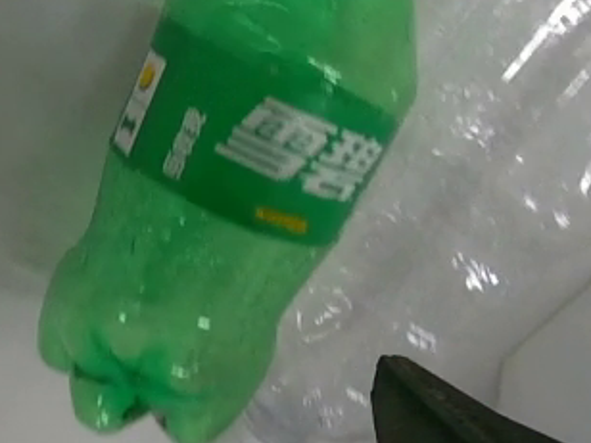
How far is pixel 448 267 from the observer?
269mm

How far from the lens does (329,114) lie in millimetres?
155

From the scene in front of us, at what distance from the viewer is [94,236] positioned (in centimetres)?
17.7

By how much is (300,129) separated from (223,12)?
0.094 feet

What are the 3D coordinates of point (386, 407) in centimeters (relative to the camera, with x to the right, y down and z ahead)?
(1.6, 3.4, 13.8)

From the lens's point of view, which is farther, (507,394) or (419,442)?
(507,394)

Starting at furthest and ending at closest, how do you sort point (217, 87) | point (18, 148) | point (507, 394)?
point (507, 394) → point (18, 148) → point (217, 87)

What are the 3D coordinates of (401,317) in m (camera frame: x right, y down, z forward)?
(0.038, 0.035, 0.278)

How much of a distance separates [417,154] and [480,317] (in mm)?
82

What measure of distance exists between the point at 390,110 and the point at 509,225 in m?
0.11

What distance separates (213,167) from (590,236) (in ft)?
0.56

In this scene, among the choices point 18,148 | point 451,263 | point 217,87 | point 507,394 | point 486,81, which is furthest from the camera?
point 507,394

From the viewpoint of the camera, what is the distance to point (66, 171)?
0.21m

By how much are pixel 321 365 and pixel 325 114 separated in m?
0.15

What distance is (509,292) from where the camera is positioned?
0.28 meters

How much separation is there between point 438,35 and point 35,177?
11.7 cm

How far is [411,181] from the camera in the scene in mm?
242

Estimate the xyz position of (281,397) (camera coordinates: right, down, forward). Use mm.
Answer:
(-5, 57, 240)

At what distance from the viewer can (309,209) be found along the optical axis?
16.4cm

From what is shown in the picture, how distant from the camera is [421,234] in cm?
25.6

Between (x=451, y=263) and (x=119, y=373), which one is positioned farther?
(x=451, y=263)

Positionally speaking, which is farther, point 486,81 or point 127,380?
point 486,81

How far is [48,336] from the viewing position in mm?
186
